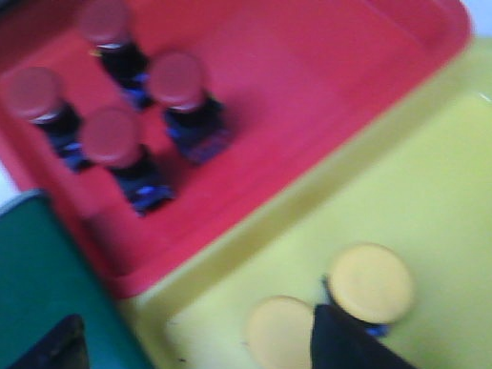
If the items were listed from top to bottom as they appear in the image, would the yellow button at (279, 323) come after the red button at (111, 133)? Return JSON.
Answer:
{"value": "yes"}
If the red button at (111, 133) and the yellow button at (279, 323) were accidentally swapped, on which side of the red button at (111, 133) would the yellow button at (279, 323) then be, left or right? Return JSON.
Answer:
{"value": "left"}
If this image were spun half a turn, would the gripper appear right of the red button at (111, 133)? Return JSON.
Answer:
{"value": "no"}
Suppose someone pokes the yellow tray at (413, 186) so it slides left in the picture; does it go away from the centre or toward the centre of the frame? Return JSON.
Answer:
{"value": "toward the centre"}
